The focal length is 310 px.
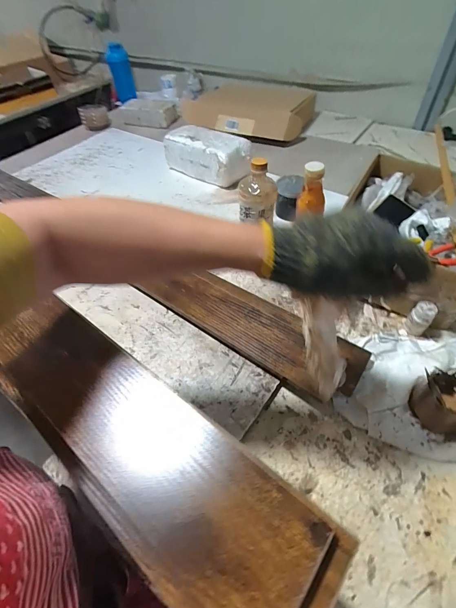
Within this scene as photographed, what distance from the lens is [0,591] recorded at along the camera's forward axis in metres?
0.148

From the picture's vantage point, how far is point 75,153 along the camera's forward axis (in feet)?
3.618

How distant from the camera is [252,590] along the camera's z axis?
189 mm

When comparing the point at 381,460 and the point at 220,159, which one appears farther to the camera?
the point at 220,159

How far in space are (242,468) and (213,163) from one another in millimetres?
778

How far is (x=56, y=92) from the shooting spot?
1796mm

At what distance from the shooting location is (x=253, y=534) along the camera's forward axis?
208mm

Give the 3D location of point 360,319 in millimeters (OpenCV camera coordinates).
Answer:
(244, 28, 565)

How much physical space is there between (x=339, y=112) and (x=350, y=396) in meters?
1.211

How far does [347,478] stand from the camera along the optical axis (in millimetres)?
400

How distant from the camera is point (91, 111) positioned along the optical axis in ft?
4.145

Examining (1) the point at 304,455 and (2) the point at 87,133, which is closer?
(1) the point at 304,455

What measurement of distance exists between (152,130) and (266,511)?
135.6 centimetres

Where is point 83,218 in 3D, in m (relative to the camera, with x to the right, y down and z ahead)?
(-0.114, -0.067, 0.243)

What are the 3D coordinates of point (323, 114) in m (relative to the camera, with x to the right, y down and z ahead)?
(0.372, -0.735, 1.190)

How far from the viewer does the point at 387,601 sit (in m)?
0.324

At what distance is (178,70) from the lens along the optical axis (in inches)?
60.97

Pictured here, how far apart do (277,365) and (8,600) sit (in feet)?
1.217

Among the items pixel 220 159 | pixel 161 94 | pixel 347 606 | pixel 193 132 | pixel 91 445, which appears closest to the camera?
pixel 91 445

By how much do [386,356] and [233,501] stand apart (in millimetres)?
394

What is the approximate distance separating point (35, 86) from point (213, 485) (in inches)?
92.50

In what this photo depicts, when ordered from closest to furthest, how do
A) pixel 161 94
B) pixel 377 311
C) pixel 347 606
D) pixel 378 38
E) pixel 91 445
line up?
pixel 91 445 → pixel 347 606 → pixel 377 311 → pixel 378 38 → pixel 161 94

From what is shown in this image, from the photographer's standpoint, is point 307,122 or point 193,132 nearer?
point 193,132
